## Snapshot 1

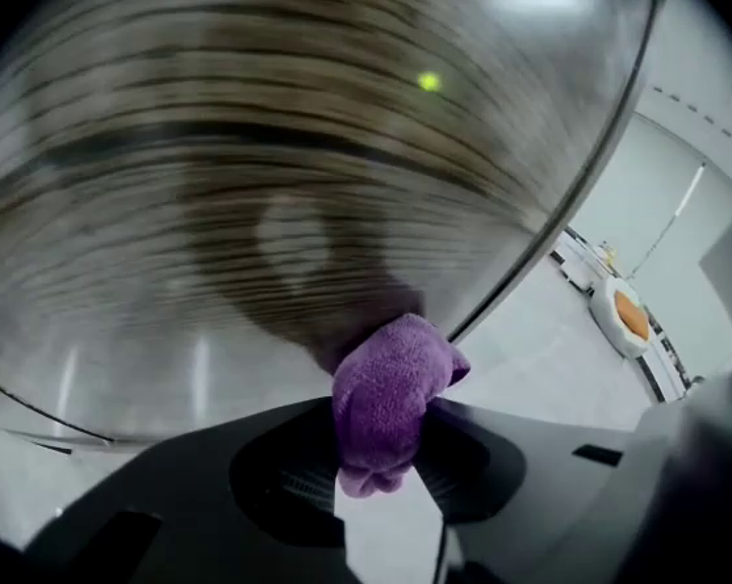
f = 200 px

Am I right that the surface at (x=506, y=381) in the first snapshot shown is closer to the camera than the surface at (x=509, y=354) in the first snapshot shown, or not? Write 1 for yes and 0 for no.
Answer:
1
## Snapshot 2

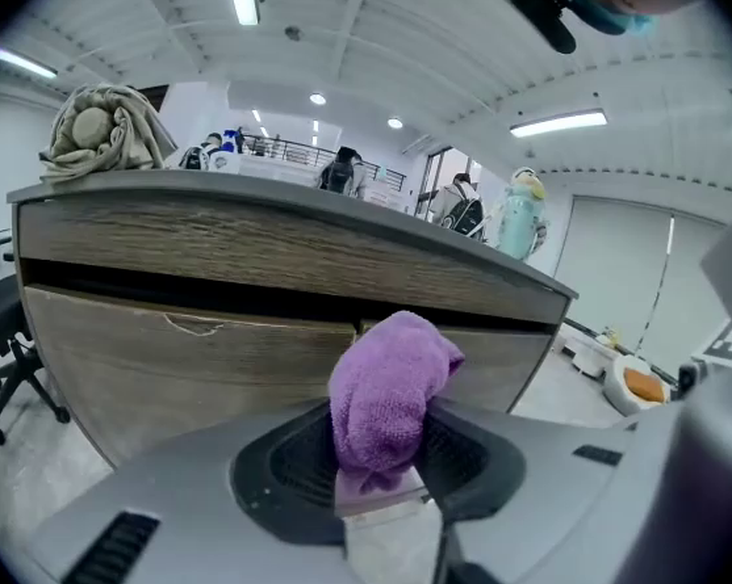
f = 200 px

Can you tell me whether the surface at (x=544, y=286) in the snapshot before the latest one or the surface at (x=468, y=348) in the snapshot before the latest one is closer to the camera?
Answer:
surface at (x=468, y=348) in the snapshot before the latest one
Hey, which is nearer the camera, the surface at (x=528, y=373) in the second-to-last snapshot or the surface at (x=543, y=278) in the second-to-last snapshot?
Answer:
surface at (x=528, y=373) in the second-to-last snapshot
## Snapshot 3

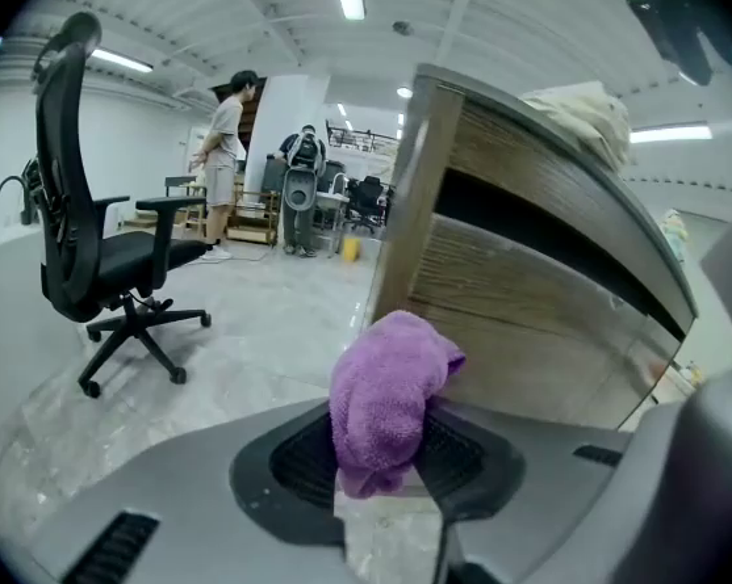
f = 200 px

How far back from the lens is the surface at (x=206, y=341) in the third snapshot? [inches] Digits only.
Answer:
30.1
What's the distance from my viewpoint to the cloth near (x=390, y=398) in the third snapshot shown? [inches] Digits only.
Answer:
2.6
